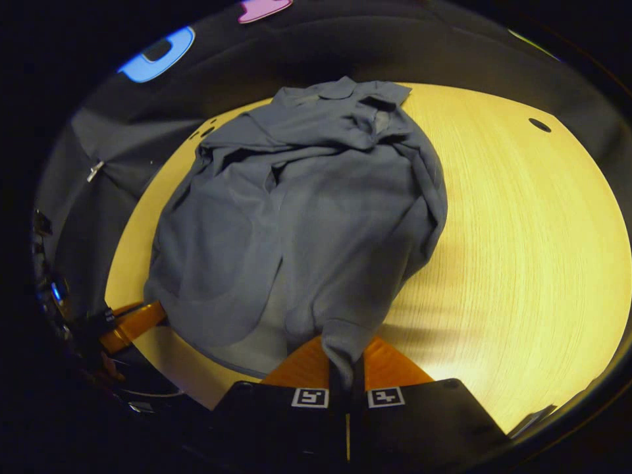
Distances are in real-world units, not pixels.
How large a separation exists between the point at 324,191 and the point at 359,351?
0.170m

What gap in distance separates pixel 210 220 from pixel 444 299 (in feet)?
0.933

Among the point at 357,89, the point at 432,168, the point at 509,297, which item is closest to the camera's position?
the point at 509,297

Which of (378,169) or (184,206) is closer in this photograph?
(378,169)

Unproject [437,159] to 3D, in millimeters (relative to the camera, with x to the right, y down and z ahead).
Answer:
(134, -101, 194)

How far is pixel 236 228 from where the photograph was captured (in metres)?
0.235

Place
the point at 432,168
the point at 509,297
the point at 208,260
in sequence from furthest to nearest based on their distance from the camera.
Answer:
the point at 208,260 → the point at 432,168 → the point at 509,297

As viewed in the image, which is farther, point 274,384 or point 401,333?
point 401,333

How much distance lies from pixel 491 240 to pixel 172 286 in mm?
372

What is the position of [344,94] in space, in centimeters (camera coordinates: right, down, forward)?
(4.9, -34.8, 35.3)

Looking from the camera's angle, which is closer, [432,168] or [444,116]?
[432,168]

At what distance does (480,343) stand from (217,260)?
279 millimetres

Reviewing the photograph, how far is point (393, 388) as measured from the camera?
0.059 meters

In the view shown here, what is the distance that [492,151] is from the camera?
0.192 m

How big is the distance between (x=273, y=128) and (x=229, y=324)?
1.018 feet

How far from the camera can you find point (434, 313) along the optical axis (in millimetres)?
139

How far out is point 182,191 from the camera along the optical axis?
31.1cm

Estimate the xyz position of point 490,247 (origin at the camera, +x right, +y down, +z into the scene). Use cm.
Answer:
(16.0, 1.0, 14.7)

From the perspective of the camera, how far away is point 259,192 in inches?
8.96

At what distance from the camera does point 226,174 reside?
241mm

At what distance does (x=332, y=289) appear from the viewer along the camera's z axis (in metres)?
0.160

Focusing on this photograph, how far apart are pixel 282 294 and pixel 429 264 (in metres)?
0.133

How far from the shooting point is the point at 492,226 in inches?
6.07
